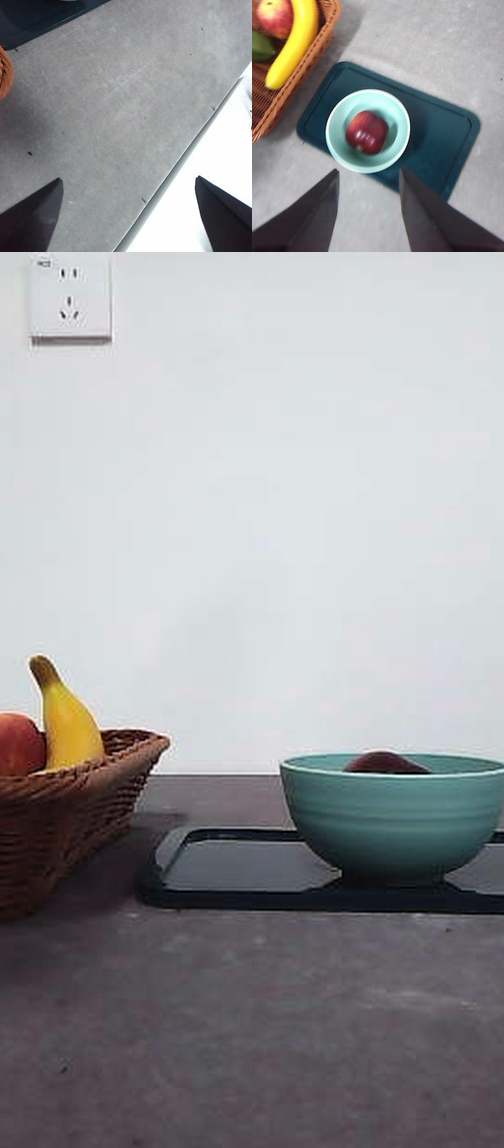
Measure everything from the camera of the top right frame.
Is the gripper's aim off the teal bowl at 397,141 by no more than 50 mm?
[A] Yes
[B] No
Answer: B
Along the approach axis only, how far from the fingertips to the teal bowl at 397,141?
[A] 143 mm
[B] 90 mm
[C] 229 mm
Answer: C
